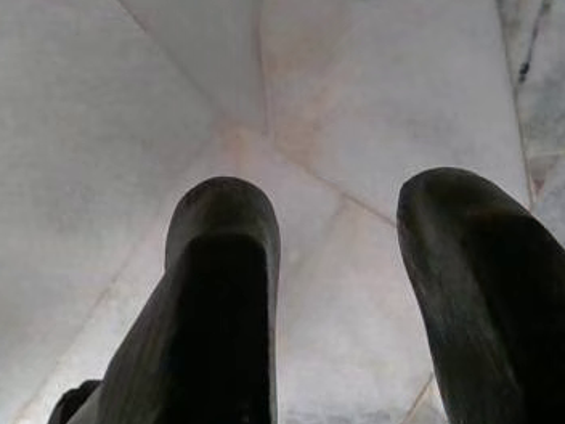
the point at (101, 76) camera depth ... 623 millimetres.
the pale tiled floor at (37, 126) range from camera ... 616 millimetres.
the point at (360, 241) range from camera ... 648 millimetres.
measured distance the point at (509, 81) to the pale tiled floor at (37, 126) ... 468 millimetres.
